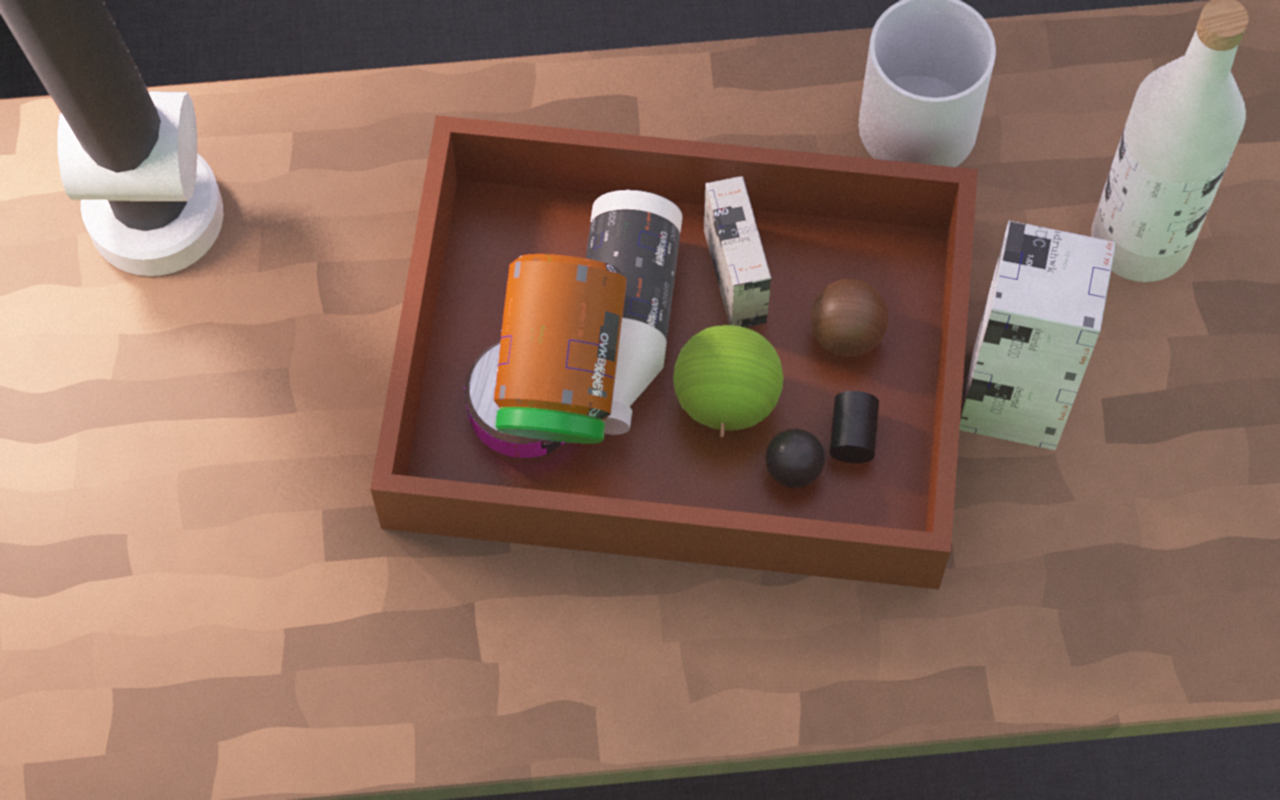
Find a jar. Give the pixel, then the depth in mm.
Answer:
(559,348), 1697 mm

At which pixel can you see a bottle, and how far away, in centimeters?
(1174, 151), 169.5 centimeters

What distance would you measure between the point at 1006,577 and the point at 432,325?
459 mm

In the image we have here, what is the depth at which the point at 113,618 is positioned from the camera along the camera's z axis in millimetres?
1760

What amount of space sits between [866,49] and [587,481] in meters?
0.424

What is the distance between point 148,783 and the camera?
5.612 ft

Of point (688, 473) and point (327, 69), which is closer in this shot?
point (688, 473)

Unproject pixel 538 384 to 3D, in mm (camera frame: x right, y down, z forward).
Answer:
(-69, -11, 1695)

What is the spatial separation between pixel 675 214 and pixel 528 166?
12.3 cm

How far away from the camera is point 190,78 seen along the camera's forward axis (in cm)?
291.6

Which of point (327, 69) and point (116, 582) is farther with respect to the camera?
point (327, 69)

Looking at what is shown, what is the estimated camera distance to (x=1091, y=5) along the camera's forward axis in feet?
9.683

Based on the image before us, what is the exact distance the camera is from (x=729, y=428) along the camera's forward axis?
1.782m

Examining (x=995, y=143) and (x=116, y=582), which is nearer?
(x=116, y=582)

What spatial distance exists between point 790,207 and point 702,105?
0.384ft

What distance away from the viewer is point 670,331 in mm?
1847

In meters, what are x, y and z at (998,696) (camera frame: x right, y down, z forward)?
(0.249, 0.206, 1.733)

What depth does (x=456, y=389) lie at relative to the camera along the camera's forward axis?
1.828 meters

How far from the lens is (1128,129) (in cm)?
173.3
